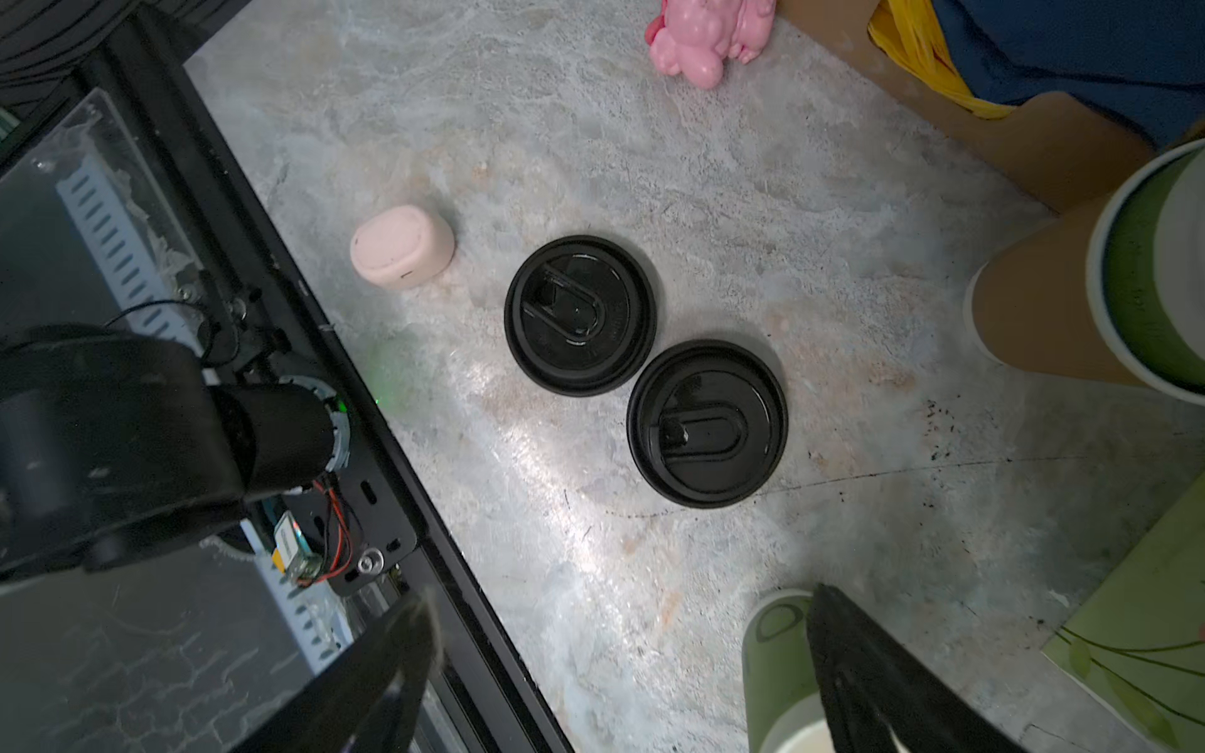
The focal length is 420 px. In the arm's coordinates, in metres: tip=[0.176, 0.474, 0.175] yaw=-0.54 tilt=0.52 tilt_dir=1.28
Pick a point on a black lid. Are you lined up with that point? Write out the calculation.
Black lid: pixel (709, 401)
Where the gripper would land: (650, 476)
Offset right in the picture ≈ 0.033 m
Offset up in the picture ≈ 0.038 m
Picture right, in the arm's axes = (cos(yaw), sin(yaw)) = (cos(-0.54), sin(-0.54)) = (0.858, -0.514)
Picture up, in the arm's axes = (-sin(yaw), cos(yaw)) = (0.514, 0.858)
Move = offset right · picture right + offset up · picture up = 0.033 · (0.858, -0.514) + 0.038 · (0.514, 0.858) = (0.048, 0.016) m
New position = tip + move = (0.176, 0.474) + (0.048, 0.016) = (0.224, 0.490) m
Length of the move = √(0.048² + 0.016²) = 0.051 m
Lined up (within 0.02 m)? 0.051 ≥ 0.02, so no
